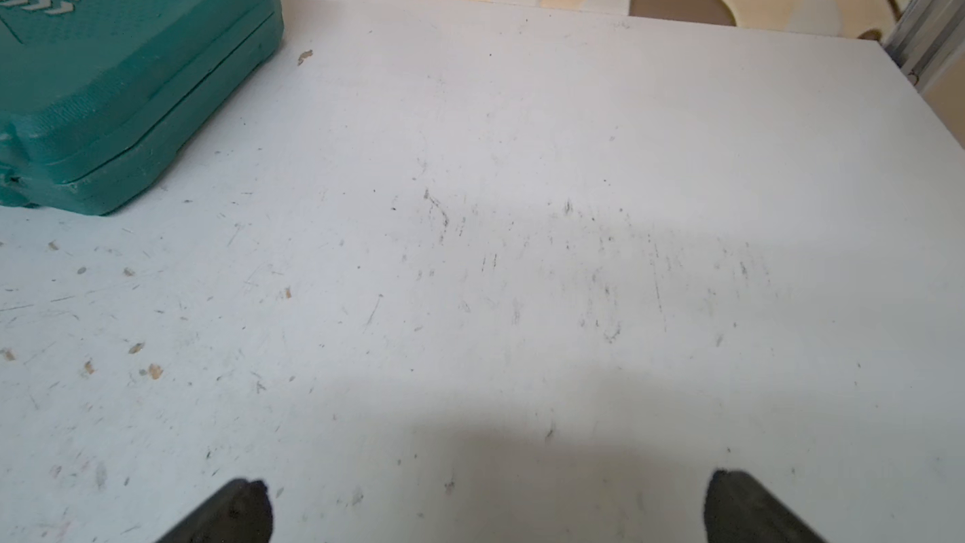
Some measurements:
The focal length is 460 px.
Q1. Sideways, where's the green EXPLOIT case at [27, 63] compared to the fingertips, in millimeters? Tell me briefly.
A1. About 214 millimeters to the left, I think.

Q2. By how much should the gripper move forward to bring its tips level with the green EXPLOIT case at [27, 63], in millimeters? Tell me briefly.
A2. That'd be 162 millimeters.

